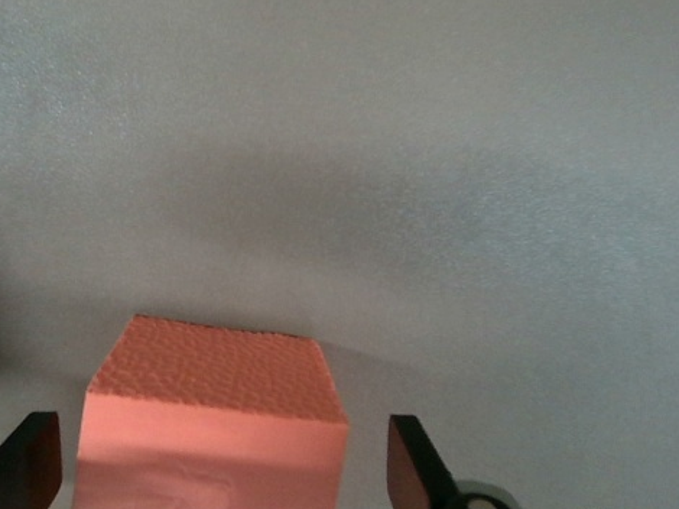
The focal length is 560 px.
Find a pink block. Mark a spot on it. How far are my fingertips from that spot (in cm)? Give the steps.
Where the fingertips would meet: pixel (223, 446), depth ≈ 16.4 cm
Pink block: pixel (214, 430), depth ≈ 12.2 cm
Forward = object depth - fingertip depth = 12.2 - 16.4 = -4.2 cm
Right of the fingertips ≈ 0.1 cm
Down from the fingertips ≈ -2.0 cm
Total distance = √(forward² + right² + down²) = √((-4.2)² + 0.1² + (-2.0)²) = 4.7 cm
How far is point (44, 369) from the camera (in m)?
0.181
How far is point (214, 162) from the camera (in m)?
0.173
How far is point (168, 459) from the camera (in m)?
0.123
